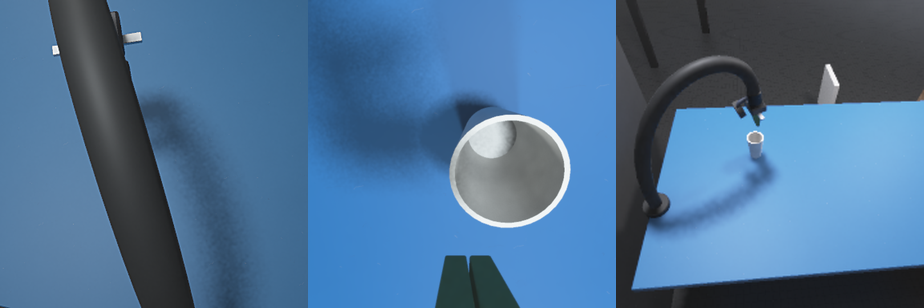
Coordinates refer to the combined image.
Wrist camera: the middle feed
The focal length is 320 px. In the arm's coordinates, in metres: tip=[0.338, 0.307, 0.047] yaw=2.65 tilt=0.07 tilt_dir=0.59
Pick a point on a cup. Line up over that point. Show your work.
Cup: pixel (508, 168)
Where the gripper would land: (463, 149)
Offset right in the picture ≈ 0.035 m
Offset up in the picture ≈ -0.020 m
Picture right, in the arm's axes = (cos(yaw), sin(yaw)) = (cos(2.65), sin(2.65)) = (-0.882, 0.472)
Picture up, in the arm's axes = (-sin(yaw), cos(yaw)) = (-0.472, -0.882)
Move = offset right * picture right + offset up * picture up = 0.035 * (-0.882, 0.472) + (-0.020) * (-0.472, -0.882) = (-0.021, 0.034) m
Target = tip + move = (0.338, 0.307) + (-0.021, 0.034) = (0.317, 0.341) m
Length of the move = sqrt((-0.021)^2 + 0.034^2) = 0.040 m
Already lined up (within 0.02 m)? 0.040 >= 0.02, so no
